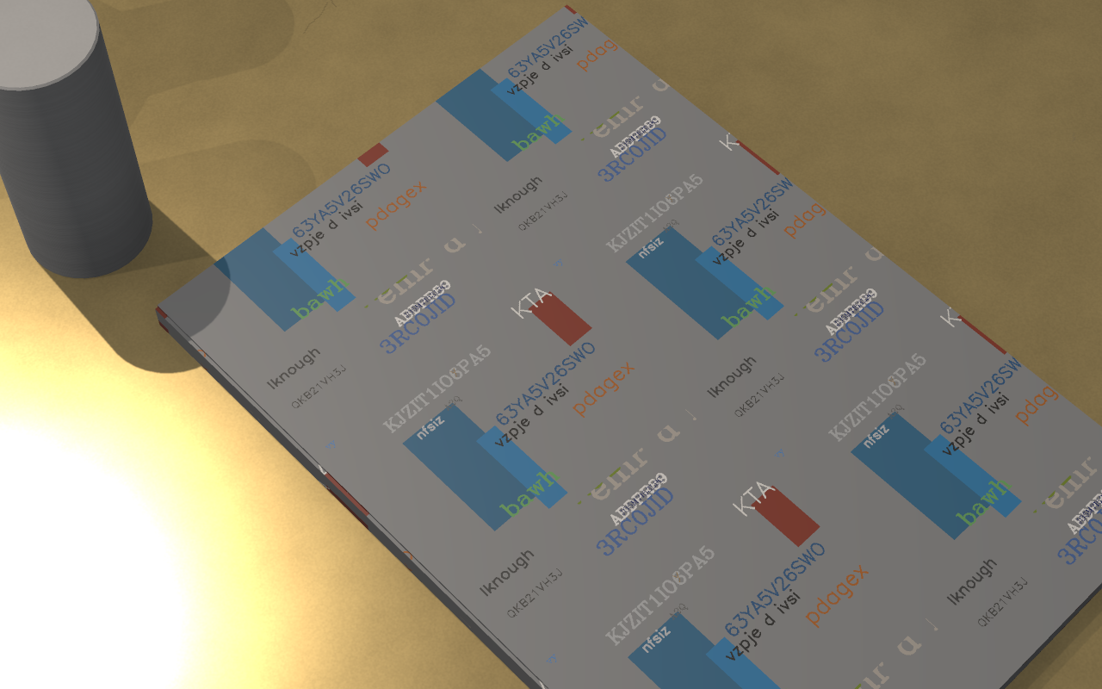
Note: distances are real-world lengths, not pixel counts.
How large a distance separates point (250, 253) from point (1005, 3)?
25.8 centimetres

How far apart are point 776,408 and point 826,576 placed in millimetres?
52

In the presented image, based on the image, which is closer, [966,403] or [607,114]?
[966,403]

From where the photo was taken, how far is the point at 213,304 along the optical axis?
22.15 inches

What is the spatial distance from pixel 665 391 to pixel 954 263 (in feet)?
0.335

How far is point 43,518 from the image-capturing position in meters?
0.537

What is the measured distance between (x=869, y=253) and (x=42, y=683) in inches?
10.27

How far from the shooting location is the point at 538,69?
609mm

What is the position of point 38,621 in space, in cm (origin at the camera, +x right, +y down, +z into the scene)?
(-13.6, 7.3, 52.1)

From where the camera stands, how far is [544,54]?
61.3 cm

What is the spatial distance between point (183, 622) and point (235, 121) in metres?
0.168

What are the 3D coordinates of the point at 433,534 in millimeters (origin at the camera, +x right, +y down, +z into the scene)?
(-31, 51, 525)

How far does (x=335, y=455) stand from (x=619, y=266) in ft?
0.331

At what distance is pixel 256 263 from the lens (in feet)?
1.871

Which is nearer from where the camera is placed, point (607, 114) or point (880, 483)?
point (880, 483)

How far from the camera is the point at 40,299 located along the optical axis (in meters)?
0.574

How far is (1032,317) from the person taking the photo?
1.886 feet

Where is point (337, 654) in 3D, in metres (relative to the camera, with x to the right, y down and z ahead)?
(-0.056, 0.081, 0.517)

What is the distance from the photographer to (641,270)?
1.872ft

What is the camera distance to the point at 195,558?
1.743 ft
